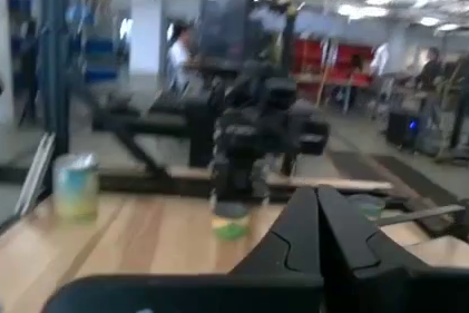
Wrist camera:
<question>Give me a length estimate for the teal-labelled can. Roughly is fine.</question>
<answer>11 centimeters</answer>
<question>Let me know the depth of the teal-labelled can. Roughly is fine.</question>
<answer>58 centimeters</answer>
